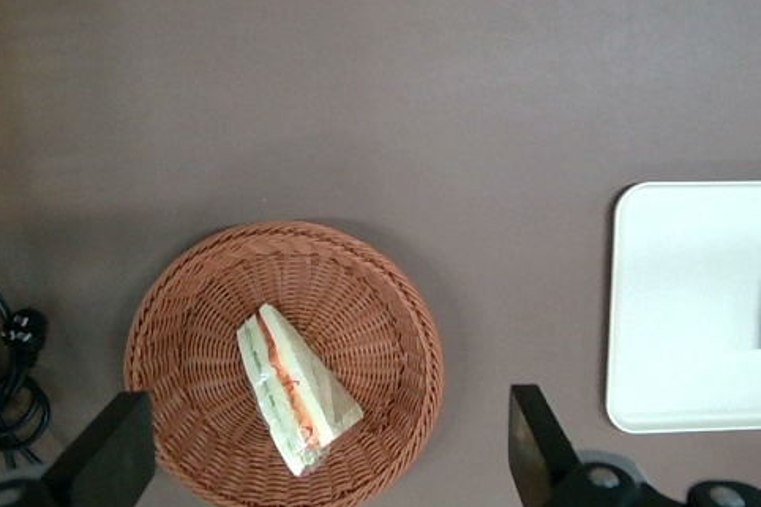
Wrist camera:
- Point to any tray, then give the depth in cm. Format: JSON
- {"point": [690, 345], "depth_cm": 63.3}
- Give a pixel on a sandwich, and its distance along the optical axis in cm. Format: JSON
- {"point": [297, 387], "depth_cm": 52.2}
